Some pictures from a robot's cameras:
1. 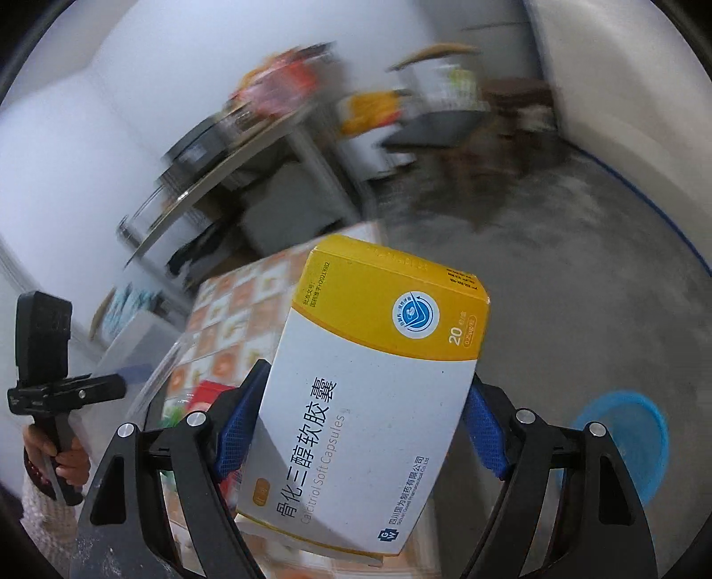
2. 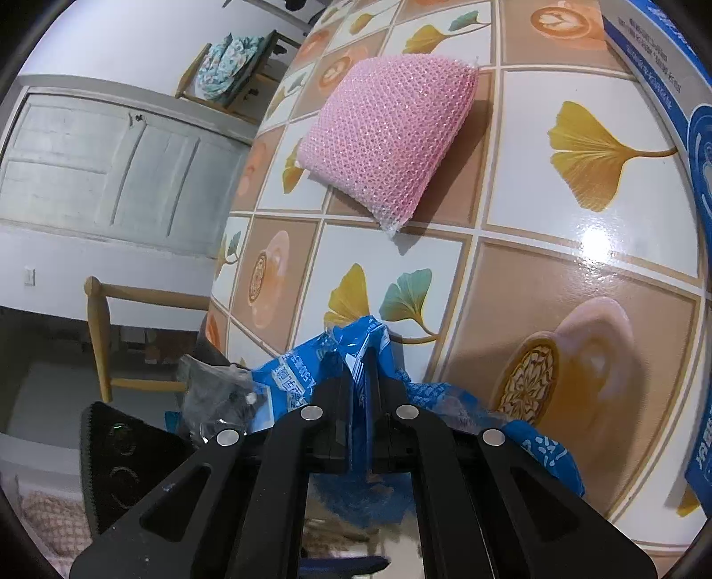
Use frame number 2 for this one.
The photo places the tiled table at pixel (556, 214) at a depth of 4 in.
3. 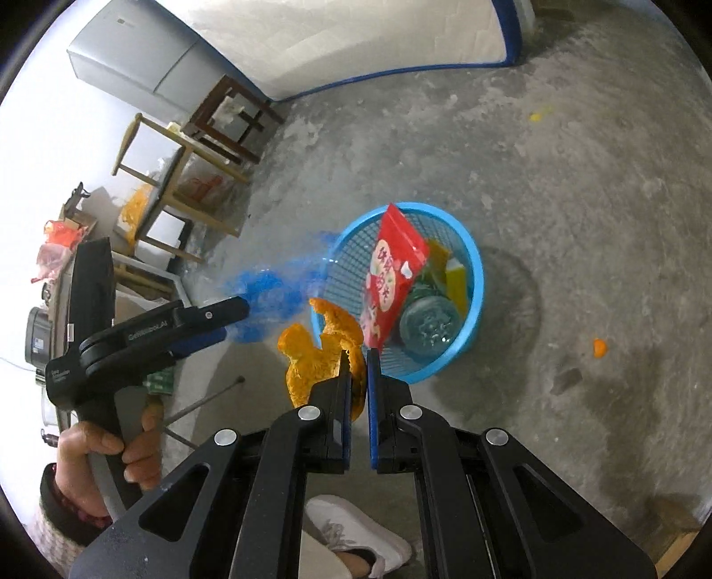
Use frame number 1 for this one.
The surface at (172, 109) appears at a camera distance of 58 in.
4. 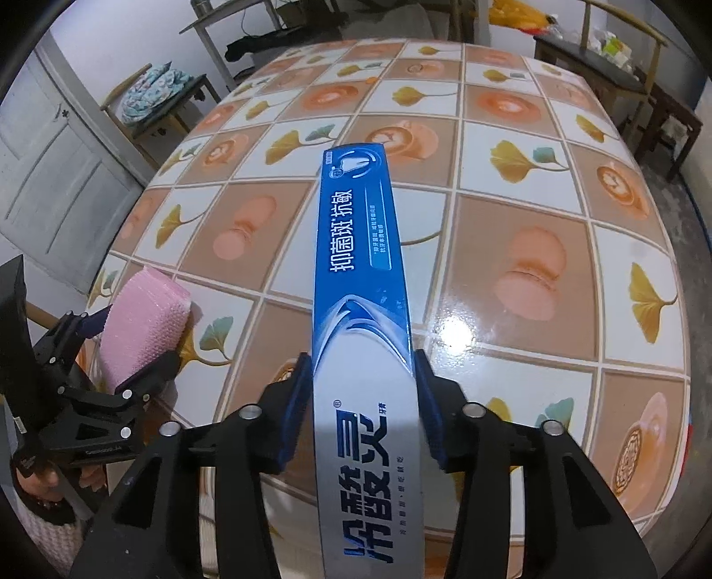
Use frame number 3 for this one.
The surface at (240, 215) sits 44 in from the camera.
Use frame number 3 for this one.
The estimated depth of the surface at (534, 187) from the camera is 18 in.
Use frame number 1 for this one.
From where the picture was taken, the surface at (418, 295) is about 4 in away.
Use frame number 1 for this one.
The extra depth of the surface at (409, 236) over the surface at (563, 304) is 22 in.
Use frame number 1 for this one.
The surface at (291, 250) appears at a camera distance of 27 in.
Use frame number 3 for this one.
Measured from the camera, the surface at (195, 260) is 50 in away.
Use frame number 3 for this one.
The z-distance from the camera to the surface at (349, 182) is 30 in.
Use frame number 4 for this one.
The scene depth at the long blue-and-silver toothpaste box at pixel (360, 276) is 4 in.
